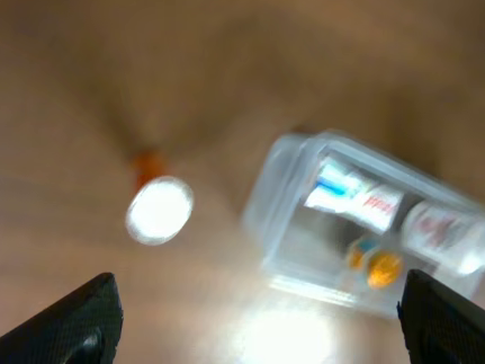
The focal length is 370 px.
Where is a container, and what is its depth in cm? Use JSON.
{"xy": [304, 236], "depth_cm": 42.0}
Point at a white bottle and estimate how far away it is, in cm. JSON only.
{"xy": [449, 236], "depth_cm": 39.7}
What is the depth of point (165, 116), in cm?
34.3
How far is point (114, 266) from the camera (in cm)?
35.1
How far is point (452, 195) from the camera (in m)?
0.491
